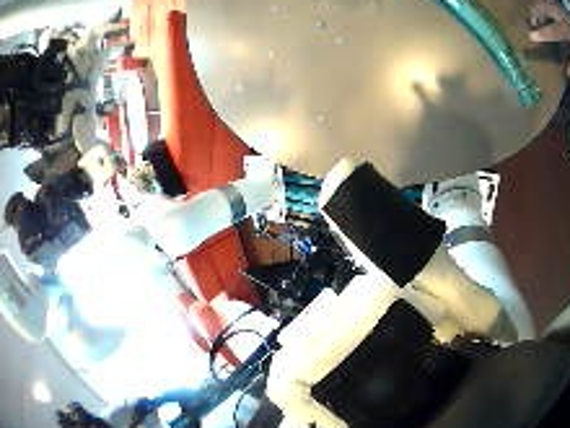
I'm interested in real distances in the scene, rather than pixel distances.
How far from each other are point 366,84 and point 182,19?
42.04 inches

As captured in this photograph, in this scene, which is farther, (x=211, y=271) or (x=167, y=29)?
(x=211, y=271)

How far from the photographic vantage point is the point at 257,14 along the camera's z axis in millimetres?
268

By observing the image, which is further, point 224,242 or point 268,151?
point 224,242

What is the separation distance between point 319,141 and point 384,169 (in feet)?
0.395

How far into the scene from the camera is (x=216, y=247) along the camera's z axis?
1716mm

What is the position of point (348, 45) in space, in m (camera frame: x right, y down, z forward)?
(0.106, -0.251, 0.227)

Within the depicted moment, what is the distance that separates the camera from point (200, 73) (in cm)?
43.1

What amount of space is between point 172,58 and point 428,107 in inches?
42.52

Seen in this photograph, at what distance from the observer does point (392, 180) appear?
285mm

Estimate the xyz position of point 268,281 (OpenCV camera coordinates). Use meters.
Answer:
(-0.036, 0.152, 0.434)

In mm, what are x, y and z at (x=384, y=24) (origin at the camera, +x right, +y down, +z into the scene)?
(155, -260, 183)

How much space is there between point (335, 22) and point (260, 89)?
0.646 feet

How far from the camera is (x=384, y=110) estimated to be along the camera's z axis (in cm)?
24.8

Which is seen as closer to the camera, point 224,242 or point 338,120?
point 338,120

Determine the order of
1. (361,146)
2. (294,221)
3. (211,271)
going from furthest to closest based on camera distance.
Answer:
1. (211,271)
2. (294,221)
3. (361,146)

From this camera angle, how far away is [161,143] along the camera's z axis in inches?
38.45

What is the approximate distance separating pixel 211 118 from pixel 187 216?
0.848 metres

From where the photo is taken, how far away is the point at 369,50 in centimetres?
21.6

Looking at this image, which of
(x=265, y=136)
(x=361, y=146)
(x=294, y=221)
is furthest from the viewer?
(x=294, y=221)

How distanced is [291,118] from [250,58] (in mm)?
168

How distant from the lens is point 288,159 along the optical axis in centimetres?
38.4

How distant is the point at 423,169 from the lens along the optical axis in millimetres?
250
